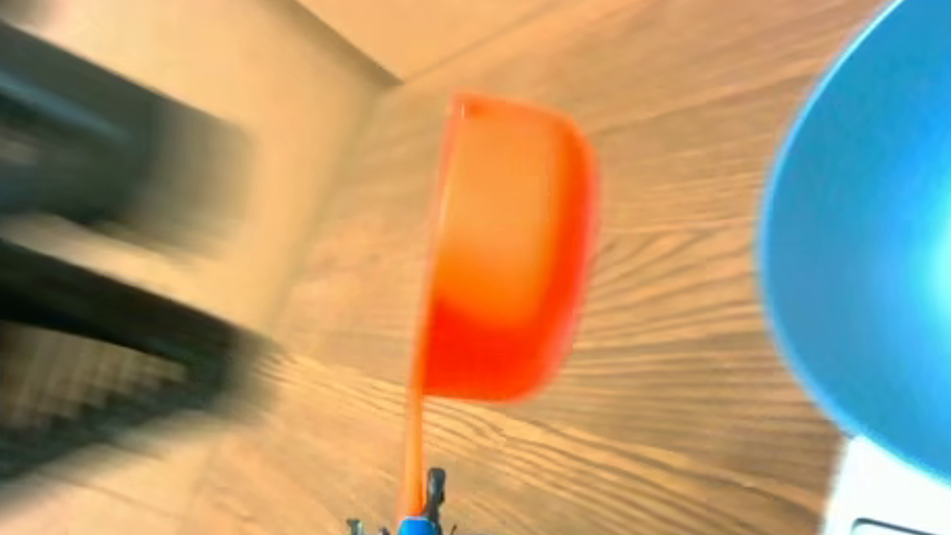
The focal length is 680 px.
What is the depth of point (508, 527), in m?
0.38
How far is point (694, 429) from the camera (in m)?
0.31
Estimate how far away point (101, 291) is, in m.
0.13
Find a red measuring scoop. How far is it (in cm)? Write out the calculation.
Location: (515, 212)
Edge pixels: (428, 304), (575, 325)
Apparent size = √((575 − 428)² + (325 − 304)²) = 148 px
Actual size ≈ 2.5 cm
Distance from the camera = focal length × actual size / apparent size = 680 × 2.5 / 148 = 11.5 cm
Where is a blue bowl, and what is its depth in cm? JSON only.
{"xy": [933, 226], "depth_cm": 21.3}
